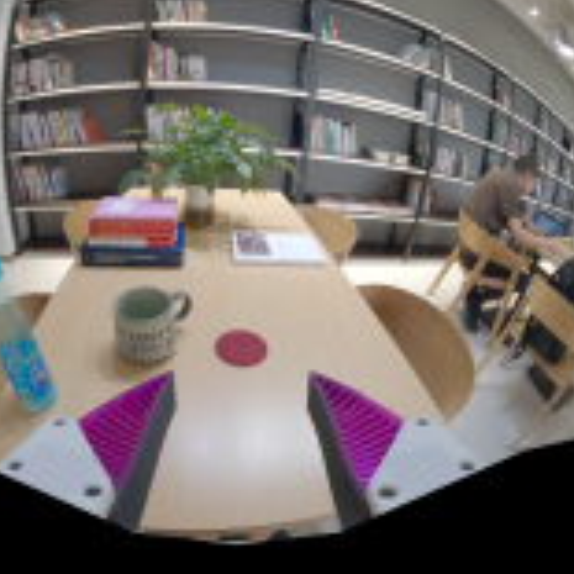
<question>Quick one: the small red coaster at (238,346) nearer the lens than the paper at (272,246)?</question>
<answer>yes</answer>
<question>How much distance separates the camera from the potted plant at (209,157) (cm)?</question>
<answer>around 74.4 cm</answer>
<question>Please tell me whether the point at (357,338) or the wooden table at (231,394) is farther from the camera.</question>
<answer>the point at (357,338)</answer>
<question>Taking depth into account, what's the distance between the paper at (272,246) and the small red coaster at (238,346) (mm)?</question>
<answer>around 386 mm</answer>
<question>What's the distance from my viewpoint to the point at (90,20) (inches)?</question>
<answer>around 51.9 in</answer>
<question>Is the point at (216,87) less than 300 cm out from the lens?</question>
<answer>yes</answer>
